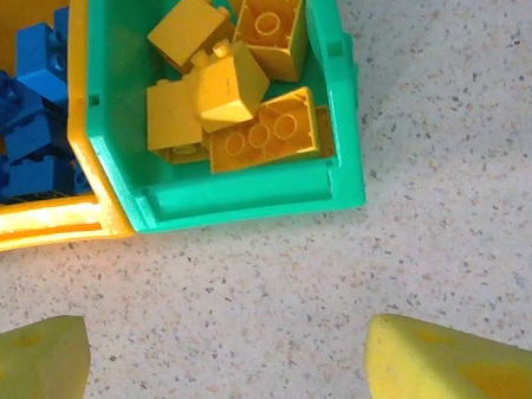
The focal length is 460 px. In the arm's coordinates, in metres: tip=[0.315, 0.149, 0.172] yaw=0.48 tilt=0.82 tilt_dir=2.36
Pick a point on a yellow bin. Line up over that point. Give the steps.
Yellow bin: at (34, 224)
Where the gripper would land: (320, 323)
Error right in the image ≈ -0.148 m
Error up in the image ≈ 0.053 m
Image right, in the arm's axes = (cos(yaw), sin(yaw)) = (cos(0.48), sin(0.48)) = (0.887, 0.462)
Image up, in the arm's axes = (-sin(yaw), cos(yaw)) = (-0.462, 0.887)
Move = error right × image right + error up × image up = -0.148 × (0.887, 0.462) + 0.053 × (-0.462, 0.887) = (-0.156, -0.021) m
New position = tip + move = (0.315, 0.149) + (-0.156, -0.021) = (0.159, 0.128) m
Distance to move = √((-0.156)² + (-0.021)²) = 0.157 m
Already lined up (within 0.02 m)? 0.157 ≥ 0.02, so no
